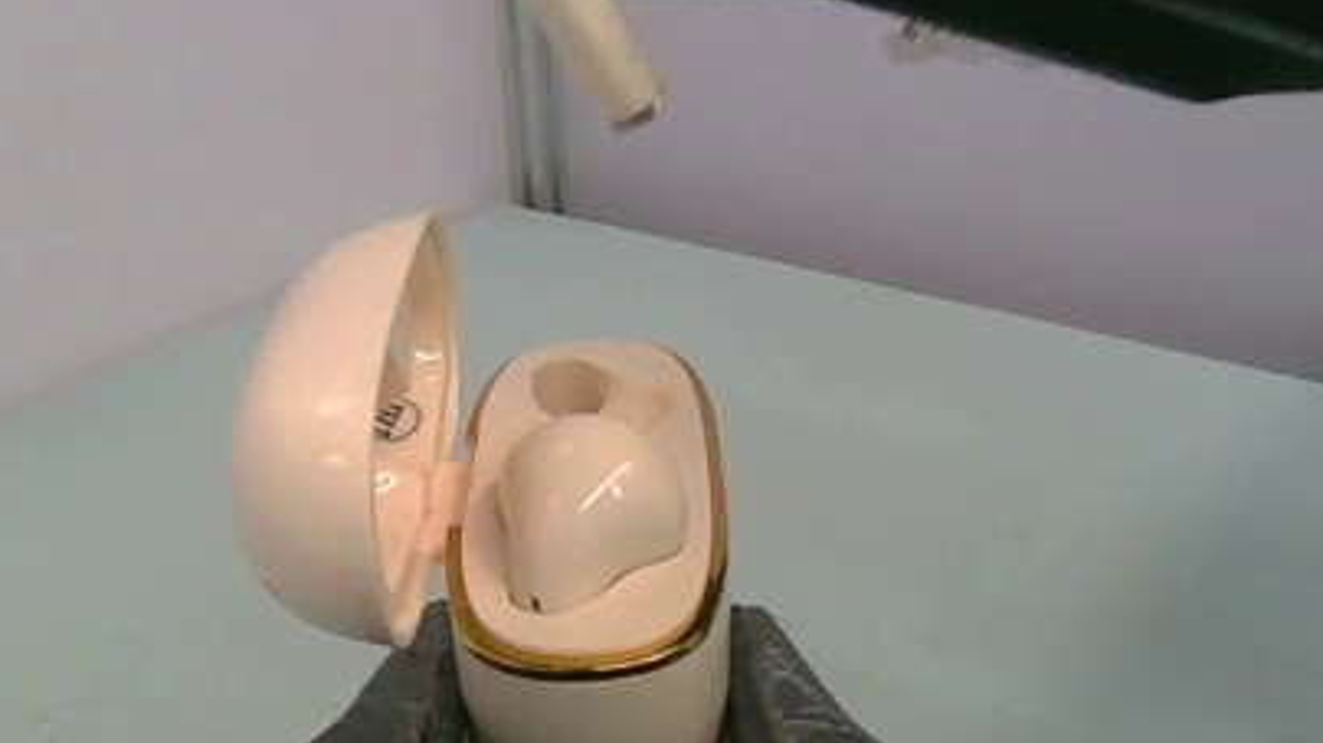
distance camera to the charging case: 10.0 cm.
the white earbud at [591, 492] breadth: 1.4 cm.
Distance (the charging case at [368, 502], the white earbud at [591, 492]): 1.8 cm.
